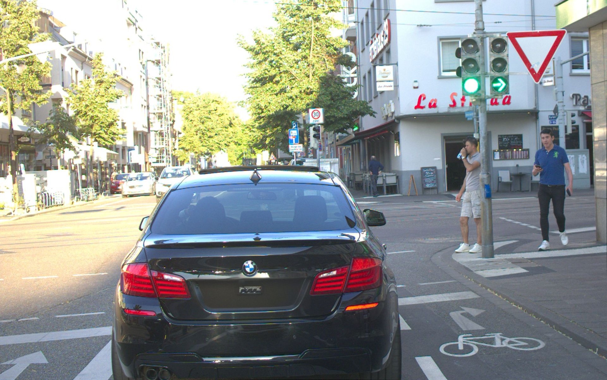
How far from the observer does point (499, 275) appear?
13369 millimetres

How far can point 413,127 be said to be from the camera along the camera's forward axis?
4432 centimetres

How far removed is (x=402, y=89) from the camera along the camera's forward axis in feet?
146

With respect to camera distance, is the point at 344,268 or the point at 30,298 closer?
the point at 344,268

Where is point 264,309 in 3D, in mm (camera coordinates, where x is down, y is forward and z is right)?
(704, 6216, -213)

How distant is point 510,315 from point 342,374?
438cm

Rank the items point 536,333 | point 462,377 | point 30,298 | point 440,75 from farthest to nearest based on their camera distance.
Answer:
1. point 440,75
2. point 30,298
3. point 536,333
4. point 462,377

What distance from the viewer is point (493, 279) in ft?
42.4

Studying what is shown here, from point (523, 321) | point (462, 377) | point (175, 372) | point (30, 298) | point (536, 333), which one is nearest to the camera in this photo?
point (175, 372)

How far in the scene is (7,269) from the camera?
15935 millimetres

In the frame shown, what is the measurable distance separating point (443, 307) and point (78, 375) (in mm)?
4122

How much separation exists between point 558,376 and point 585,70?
3999 centimetres

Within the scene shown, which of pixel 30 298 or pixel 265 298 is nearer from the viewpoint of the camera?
pixel 265 298

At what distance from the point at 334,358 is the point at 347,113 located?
134ft

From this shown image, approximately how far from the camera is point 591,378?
7260mm

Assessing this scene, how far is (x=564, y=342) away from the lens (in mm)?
8645

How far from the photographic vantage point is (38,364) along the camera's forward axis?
845 centimetres

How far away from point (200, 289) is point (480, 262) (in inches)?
375

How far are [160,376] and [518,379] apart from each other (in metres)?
2.63

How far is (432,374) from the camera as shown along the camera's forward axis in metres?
7.76

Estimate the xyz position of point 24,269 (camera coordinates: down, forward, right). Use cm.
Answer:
(122, 1610, -412)

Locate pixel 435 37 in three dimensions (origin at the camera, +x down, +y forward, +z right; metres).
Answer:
(-6.01, 44.23, 5.49)

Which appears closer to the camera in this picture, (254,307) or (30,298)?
(254,307)
